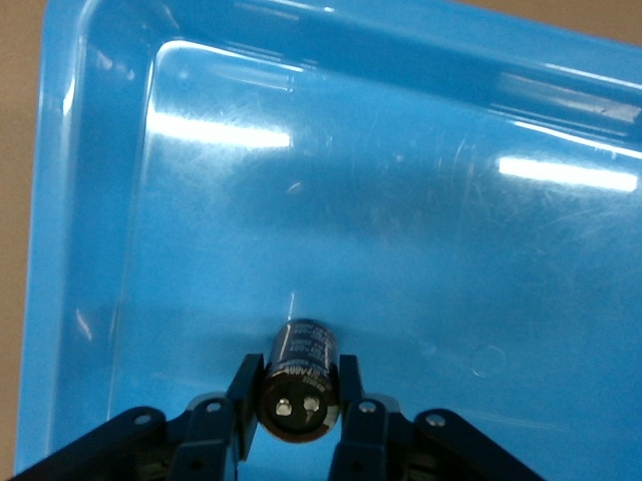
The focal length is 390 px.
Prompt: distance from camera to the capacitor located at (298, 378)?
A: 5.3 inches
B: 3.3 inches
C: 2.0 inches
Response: A

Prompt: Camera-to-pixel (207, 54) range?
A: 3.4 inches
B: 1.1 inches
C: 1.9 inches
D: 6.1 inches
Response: D

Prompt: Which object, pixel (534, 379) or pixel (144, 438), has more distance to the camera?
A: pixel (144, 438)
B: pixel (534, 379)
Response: B

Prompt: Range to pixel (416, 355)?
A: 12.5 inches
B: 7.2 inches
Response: B

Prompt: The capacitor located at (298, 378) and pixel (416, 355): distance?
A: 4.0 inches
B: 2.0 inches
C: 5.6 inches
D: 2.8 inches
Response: D

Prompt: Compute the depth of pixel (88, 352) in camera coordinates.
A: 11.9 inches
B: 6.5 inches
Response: B

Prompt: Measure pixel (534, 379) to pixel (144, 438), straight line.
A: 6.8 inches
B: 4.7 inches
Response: A

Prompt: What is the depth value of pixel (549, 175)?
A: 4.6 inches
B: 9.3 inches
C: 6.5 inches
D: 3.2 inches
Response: C

